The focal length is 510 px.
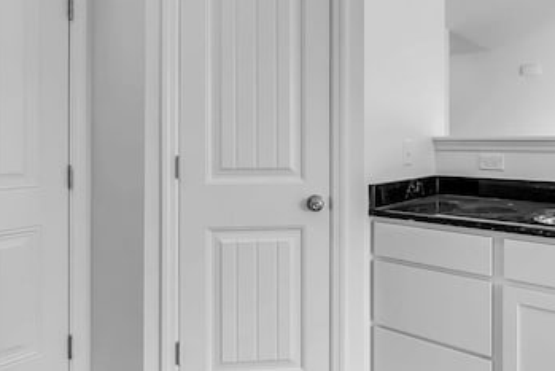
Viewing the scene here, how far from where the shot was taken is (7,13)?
2040 millimetres

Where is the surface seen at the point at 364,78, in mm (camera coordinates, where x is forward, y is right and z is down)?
(1895, 340, -412)

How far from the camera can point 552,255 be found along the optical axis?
1518 millimetres

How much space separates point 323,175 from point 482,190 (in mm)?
847

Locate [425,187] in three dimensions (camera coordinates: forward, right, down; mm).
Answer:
(2317, 694, 5)

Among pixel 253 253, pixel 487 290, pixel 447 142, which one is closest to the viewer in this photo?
pixel 487 290

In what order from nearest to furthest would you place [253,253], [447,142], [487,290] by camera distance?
1. [487,290]
2. [253,253]
3. [447,142]

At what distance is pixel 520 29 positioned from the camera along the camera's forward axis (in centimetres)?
487

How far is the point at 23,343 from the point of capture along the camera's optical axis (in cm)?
222

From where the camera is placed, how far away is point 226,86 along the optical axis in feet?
6.33

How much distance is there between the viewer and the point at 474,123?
5.54m

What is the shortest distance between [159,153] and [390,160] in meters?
0.92

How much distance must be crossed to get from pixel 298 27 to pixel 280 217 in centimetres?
73

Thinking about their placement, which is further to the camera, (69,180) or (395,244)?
(69,180)

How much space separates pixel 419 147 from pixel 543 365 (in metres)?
1.02

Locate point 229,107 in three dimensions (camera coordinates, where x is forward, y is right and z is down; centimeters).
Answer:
(194, -18, -30)

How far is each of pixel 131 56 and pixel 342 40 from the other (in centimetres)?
83

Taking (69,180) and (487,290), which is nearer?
(487,290)

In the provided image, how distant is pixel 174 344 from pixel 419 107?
142 centimetres

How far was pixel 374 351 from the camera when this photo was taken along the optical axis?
2032 mm

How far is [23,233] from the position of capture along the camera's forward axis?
2177mm

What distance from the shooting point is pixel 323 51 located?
6.25 ft
